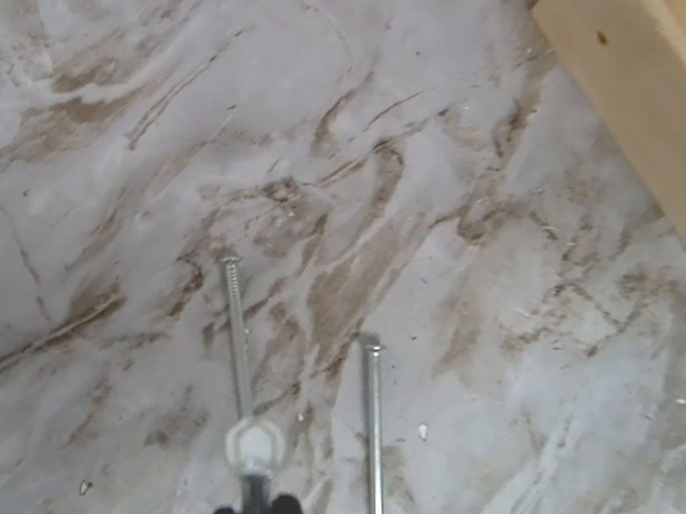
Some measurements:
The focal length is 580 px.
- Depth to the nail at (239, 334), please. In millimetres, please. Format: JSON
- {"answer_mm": 175}
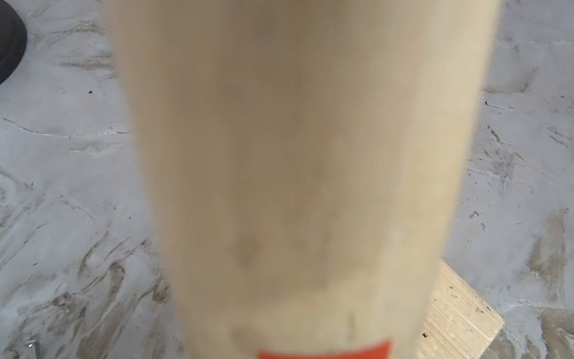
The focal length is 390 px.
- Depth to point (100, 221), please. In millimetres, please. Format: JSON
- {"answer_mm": 267}
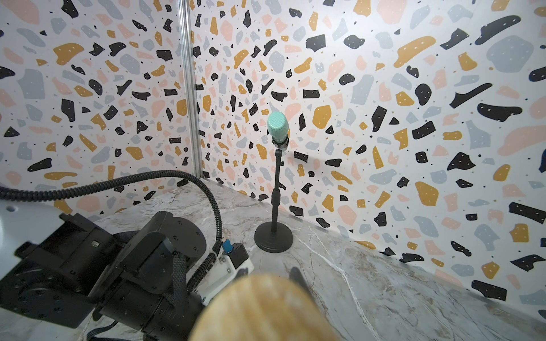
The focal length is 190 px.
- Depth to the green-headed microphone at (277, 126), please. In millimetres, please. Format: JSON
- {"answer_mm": 380}
